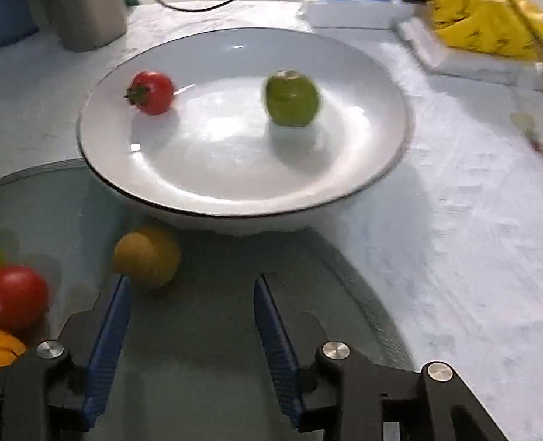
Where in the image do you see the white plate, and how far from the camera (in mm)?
(372, 110), 189 mm

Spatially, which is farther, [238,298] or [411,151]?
[411,151]

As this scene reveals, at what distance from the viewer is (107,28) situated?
0.28 meters

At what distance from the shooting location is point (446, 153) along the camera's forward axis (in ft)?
0.64

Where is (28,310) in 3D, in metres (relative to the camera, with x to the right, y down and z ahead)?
(-0.090, 0.037, 0.112)

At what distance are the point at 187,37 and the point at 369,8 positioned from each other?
175mm

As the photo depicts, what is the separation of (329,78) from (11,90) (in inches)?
10.61

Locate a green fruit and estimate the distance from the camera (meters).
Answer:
(291, 98), 0.178 meters

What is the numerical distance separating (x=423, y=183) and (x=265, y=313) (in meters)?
0.12

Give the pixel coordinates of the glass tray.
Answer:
(196, 390)

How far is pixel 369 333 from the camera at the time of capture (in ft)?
0.43

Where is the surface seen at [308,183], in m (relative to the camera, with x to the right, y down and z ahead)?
(0.018, -0.017, 0.170)

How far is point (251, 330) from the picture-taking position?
0.13 meters

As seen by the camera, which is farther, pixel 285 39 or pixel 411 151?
pixel 285 39

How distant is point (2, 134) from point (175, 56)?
144 mm

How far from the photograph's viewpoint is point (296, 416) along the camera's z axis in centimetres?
7.1

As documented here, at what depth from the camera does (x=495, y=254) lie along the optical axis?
0.15 m

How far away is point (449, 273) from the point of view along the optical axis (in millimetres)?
149

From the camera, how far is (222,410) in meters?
0.11

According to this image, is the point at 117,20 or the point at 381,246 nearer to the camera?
the point at 381,246

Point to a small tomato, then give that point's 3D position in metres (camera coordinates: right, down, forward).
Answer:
[151,92], at (-0.069, -0.075, 0.193)
